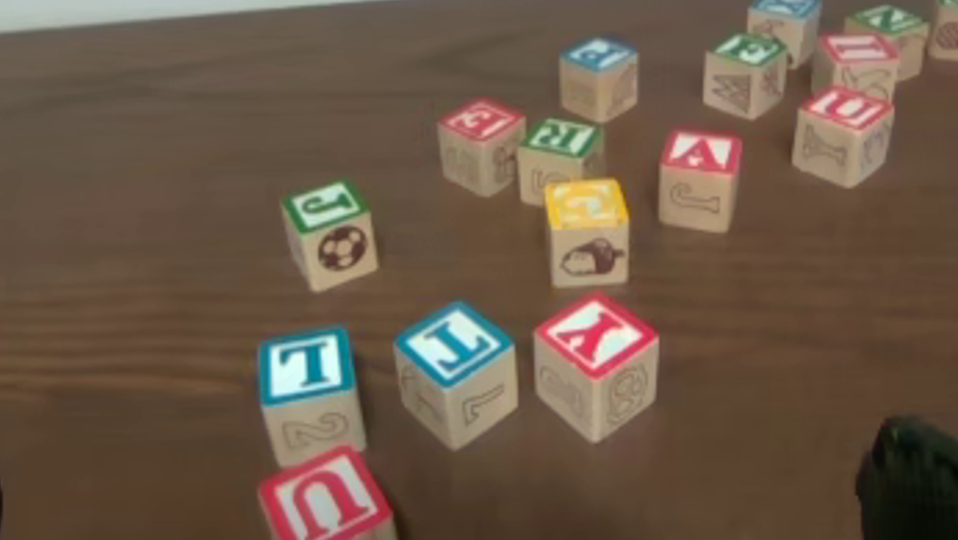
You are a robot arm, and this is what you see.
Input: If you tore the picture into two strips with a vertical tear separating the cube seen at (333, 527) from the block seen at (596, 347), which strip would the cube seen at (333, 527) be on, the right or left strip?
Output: Left
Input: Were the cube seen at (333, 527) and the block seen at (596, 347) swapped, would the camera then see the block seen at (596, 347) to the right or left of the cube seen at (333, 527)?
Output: Left
